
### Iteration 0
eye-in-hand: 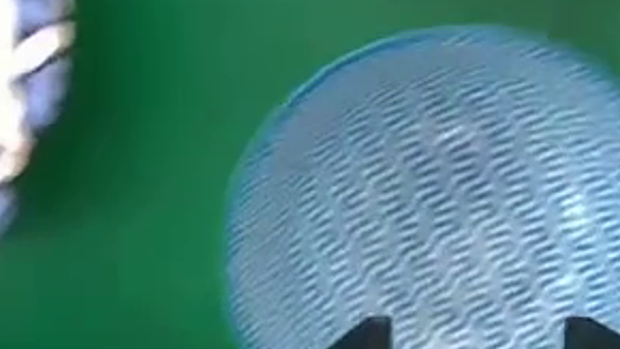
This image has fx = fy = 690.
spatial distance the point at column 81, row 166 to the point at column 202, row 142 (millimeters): 42

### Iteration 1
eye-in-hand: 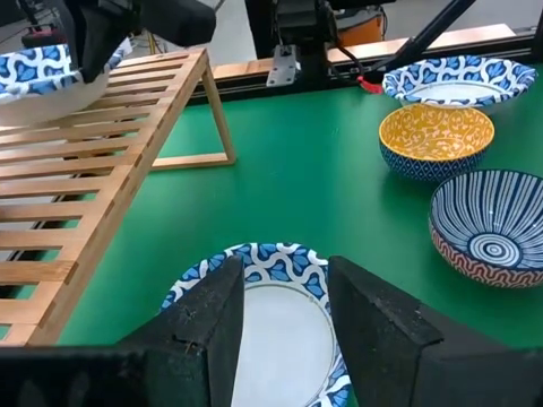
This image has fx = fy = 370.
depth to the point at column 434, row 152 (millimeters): 471
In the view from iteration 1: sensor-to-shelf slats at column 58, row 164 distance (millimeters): 300
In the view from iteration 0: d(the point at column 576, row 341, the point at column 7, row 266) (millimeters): 217

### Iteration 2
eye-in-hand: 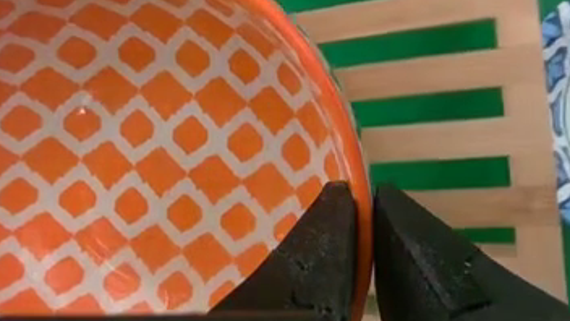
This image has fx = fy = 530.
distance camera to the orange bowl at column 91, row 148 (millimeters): 158
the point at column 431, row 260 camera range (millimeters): 72
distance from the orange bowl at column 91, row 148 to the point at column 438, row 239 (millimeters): 114
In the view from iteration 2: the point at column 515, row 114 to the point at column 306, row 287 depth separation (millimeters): 131

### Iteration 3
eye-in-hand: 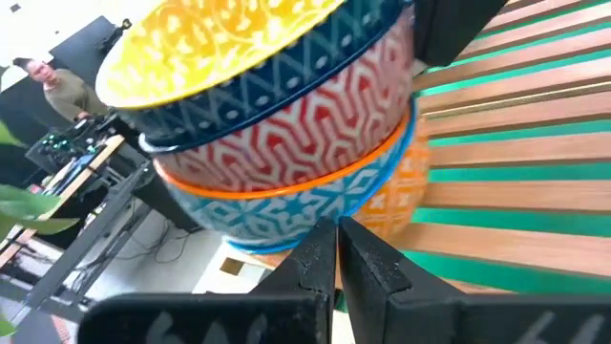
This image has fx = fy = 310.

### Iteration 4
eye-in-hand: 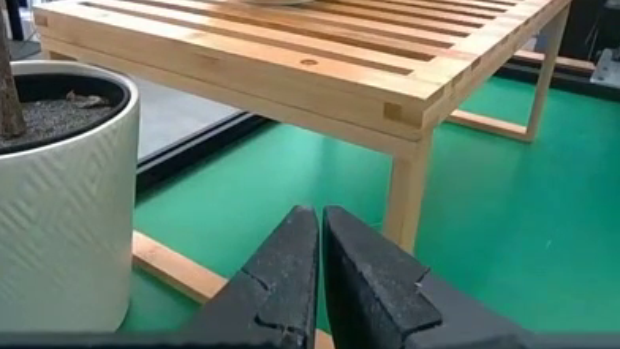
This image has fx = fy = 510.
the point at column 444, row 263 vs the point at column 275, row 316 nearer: point at column 275, row 316
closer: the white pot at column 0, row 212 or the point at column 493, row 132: white pot at column 0, row 212
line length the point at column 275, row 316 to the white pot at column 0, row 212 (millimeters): 186
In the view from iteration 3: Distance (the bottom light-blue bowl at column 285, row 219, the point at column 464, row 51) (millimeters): 203
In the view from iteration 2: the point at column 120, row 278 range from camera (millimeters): 158
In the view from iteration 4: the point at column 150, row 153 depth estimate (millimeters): 476
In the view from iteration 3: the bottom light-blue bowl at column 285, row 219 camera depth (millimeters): 112
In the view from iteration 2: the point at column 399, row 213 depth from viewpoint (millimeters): 89
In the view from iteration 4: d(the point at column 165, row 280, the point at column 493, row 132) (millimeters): 391
